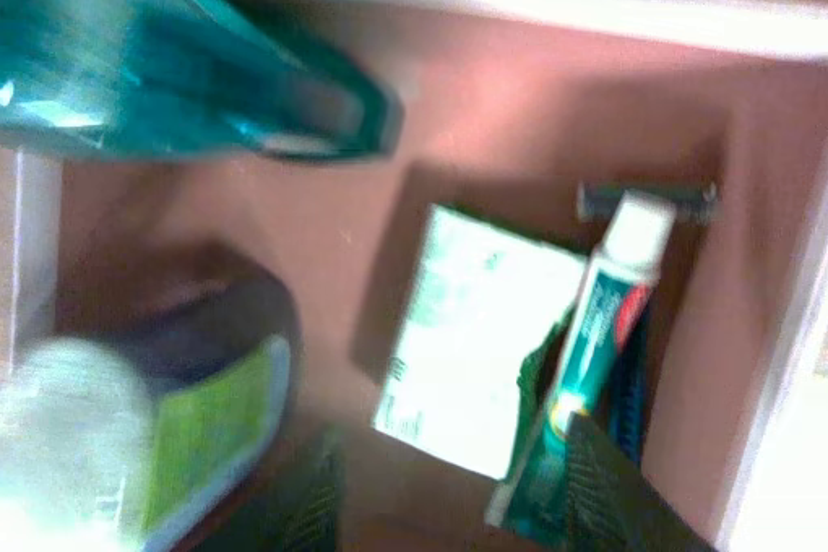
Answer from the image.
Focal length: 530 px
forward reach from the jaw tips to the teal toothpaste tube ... 6.3 centimetres
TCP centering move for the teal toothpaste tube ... right 3.3 centimetres, down 8.8 centimetres
